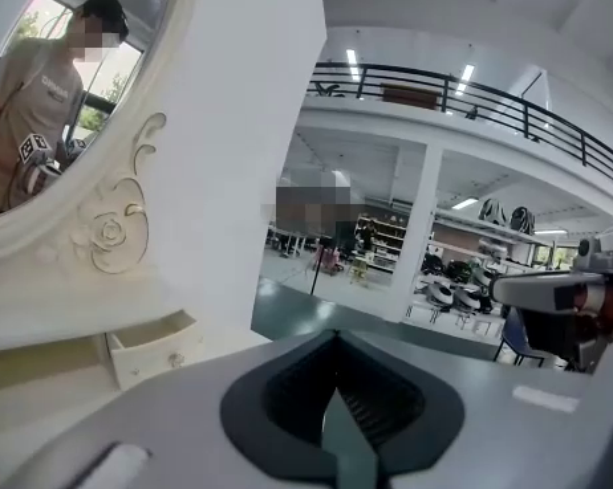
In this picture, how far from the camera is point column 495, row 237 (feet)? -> 6.6ft
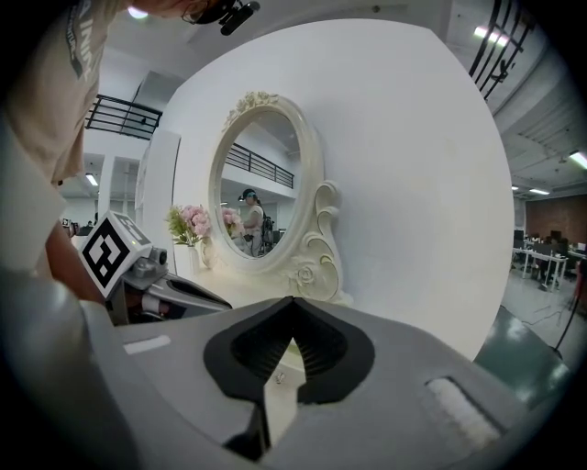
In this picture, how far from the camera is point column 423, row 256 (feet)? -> 0.9ft
